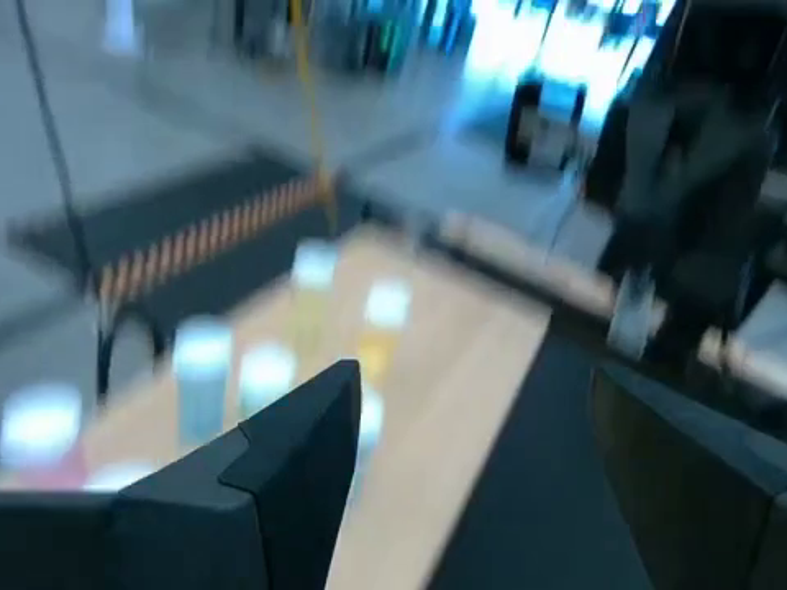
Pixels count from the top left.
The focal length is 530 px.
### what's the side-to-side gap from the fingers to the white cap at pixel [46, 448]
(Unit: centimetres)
15.4 centimetres left

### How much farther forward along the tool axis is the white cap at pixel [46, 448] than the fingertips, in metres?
Approx. 0.072 metres

